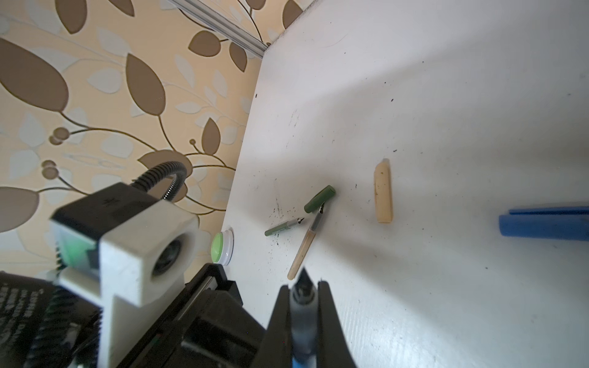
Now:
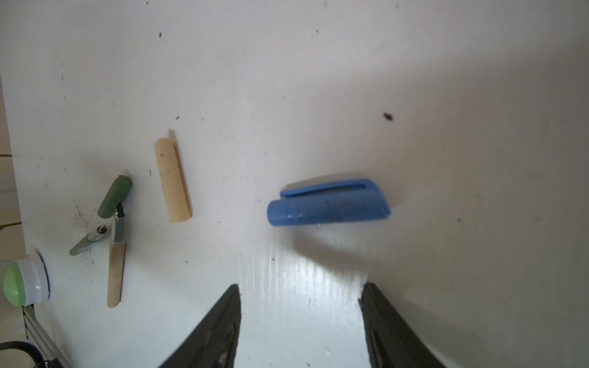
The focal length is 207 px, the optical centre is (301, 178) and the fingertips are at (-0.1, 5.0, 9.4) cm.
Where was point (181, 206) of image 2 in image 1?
[388, 211]
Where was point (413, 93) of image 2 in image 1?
out of view
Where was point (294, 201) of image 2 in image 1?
[535, 217]
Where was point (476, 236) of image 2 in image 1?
out of view
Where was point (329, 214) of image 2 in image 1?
[585, 230]
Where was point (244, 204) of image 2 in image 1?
[456, 217]
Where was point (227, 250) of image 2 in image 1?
[427, 251]
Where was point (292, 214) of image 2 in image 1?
[533, 227]
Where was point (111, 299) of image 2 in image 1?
[292, 271]
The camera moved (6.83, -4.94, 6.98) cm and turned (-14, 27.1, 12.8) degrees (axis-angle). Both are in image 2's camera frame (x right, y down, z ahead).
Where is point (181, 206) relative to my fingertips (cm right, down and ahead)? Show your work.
Match in image 1: (388, 211)
Lens distortion: small
With the camera's turn undone = (388, 211) rotated by (14, -27.1, -12.8) degrees = (285, 151)
Shift in x = 285 - 181 = 104 px
Pixels from centre = 285 - 301 = -16 px
Depth = (focal length * move right - pixels from centre * move ahead) / shift = (207 * 6.83 - (-16) * 6.98) / 104 = (1413.81 - (-111.68)) / 104 = 1525.49 / 104 = 14.7 cm
Right of the camera ~ -8.7 cm
Down from the camera ~ 1.8 cm
Offset = (right, down, depth) - fingertips = (-8.7, 1.8, 14.7) - (-0.1, 5.0, 9.4) = (-8.6, -3.2, 5.3) cm
Between the fingers? no
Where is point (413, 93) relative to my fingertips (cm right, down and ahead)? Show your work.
Match in image 1: out of view, so can't triangulate
Depth ~ 8.1 cm
Right of the camera ~ 4.4 cm
Down from the camera ~ -3.1 cm
Offset = (right, down, depth) - fingertips = (4.4, -3.1, 8.1) - (-0.1, 5.0, 9.4) = (4.5, -8.1, -1.3) cm
Between the fingers? no
